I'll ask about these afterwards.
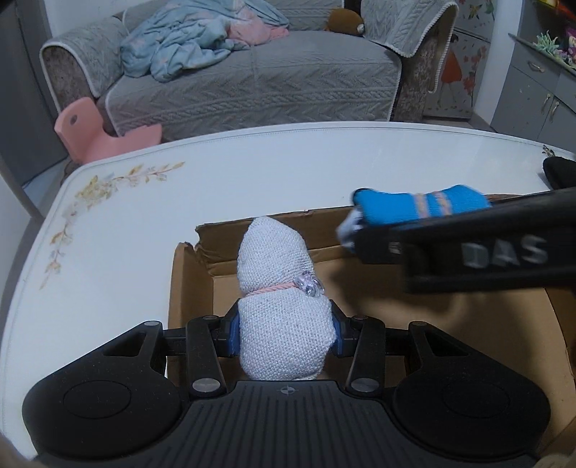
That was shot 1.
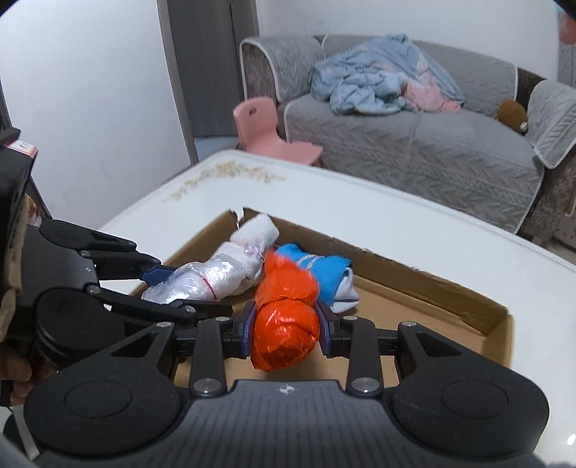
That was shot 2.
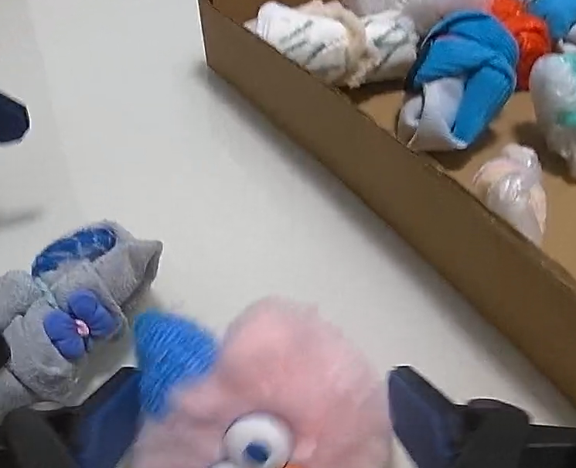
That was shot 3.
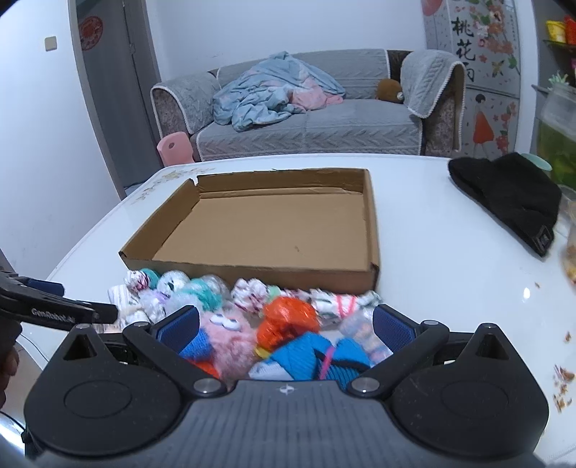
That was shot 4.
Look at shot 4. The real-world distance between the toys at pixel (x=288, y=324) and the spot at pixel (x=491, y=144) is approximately 1.65 metres.
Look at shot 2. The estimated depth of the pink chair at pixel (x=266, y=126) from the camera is 1.11 metres.
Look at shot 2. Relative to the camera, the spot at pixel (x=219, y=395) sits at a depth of 0.05 metres.
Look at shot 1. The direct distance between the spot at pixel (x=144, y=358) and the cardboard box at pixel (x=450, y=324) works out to 0.19 metres.
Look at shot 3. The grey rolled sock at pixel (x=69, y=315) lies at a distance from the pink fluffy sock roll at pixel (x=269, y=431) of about 0.08 metres.
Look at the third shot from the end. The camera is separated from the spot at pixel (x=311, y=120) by 1.08 metres.
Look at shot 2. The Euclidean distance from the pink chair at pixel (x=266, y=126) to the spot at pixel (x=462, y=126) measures 0.86 metres.
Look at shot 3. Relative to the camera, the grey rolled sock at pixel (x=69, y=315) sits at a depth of 0.16 metres.
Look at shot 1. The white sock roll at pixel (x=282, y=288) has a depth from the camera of 0.12 metres.
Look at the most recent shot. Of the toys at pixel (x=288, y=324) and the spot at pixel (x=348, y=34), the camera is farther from the spot at pixel (x=348, y=34).
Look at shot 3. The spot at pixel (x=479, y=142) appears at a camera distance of 0.26 metres.
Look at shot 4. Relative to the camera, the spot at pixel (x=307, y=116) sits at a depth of 1.25 metres.
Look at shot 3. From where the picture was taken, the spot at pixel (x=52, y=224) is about 0.23 metres away.
